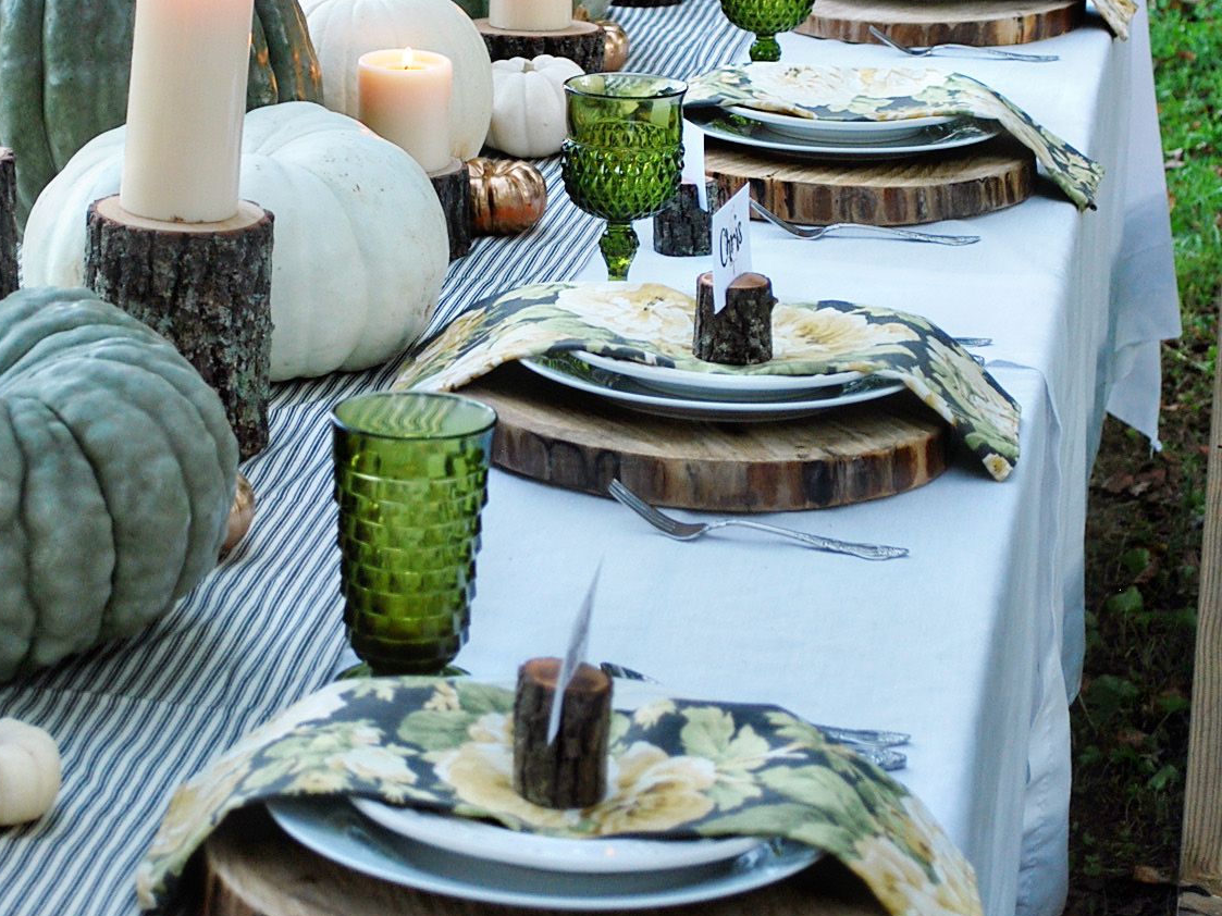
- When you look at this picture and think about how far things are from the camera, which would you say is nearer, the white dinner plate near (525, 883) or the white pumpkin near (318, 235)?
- That's the white dinner plate.
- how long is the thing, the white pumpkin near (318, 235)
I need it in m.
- Best guess, 0.29 m.
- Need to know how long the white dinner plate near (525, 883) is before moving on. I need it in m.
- I'd guess 0.25 m.
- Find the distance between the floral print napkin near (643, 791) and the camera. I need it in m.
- It's 1.61 m away.
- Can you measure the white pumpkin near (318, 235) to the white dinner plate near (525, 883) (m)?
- ~0.85 m
